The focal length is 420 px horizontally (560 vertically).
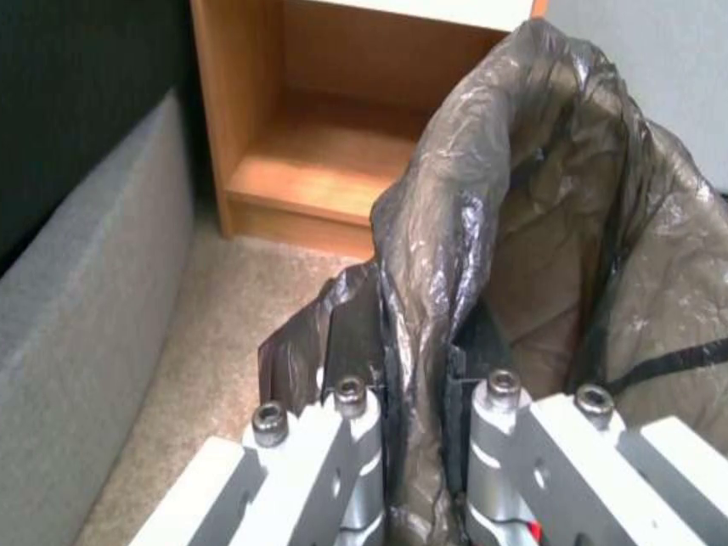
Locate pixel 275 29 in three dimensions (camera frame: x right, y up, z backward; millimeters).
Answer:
(-142, 293, -669)

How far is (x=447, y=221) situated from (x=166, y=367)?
43.0 centimetres

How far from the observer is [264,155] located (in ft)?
2.009

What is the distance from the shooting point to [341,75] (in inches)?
28.88

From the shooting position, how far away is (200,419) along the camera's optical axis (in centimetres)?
42.8

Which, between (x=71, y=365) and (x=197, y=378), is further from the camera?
(x=197, y=378)

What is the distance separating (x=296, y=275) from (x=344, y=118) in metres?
0.247

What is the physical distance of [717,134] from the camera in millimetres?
670

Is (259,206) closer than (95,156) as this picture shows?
No

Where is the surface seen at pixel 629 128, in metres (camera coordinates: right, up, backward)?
(0.114, 0.047, -0.177)

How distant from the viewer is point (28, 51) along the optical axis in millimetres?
279

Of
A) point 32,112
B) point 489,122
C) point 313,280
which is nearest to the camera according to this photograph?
point 489,122

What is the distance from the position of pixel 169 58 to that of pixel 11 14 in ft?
0.616

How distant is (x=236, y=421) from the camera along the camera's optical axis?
0.430 metres

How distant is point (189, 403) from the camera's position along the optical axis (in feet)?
1.436

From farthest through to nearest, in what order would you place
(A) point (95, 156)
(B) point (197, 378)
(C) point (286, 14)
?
(C) point (286, 14) → (B) point (197, 378) → (A) point (95, 156)

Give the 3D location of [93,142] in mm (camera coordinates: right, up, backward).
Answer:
(-227, 82, -350)

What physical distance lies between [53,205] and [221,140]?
237mm

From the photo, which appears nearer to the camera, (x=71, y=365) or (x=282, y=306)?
(x=71, y=365)

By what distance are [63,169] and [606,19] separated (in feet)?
2.325

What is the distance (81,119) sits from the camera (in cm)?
33.4

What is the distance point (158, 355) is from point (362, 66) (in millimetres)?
479

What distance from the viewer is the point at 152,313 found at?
1.441 ft
